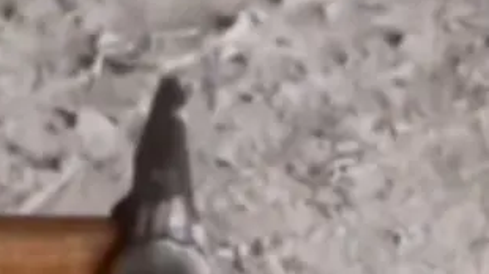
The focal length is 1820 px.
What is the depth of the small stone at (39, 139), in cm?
240.6
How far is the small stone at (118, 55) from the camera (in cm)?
260.8
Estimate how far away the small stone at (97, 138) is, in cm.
243.0
